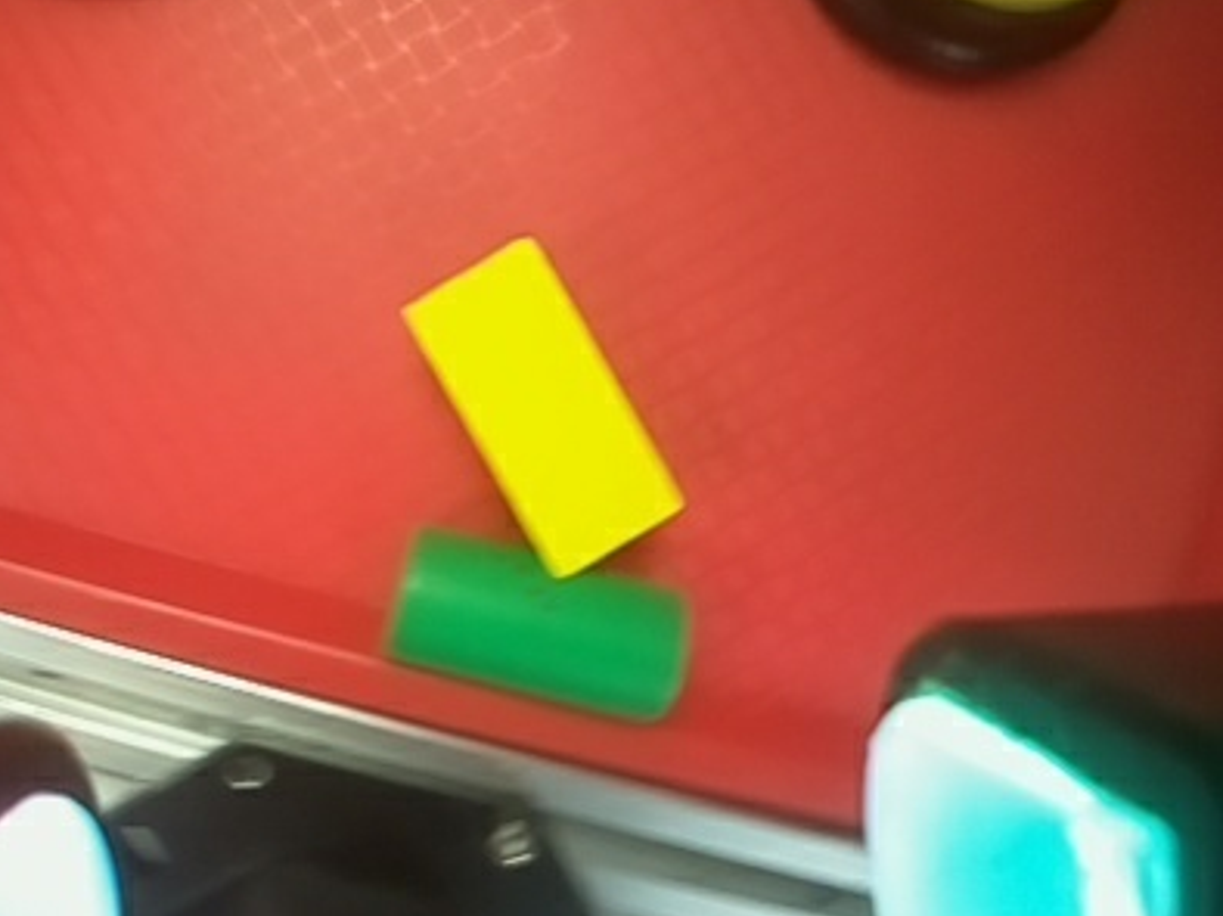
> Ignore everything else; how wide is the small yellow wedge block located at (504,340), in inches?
1.2 in
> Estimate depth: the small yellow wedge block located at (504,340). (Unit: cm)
20.6 cm
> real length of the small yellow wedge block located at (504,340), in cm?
6.3 cm
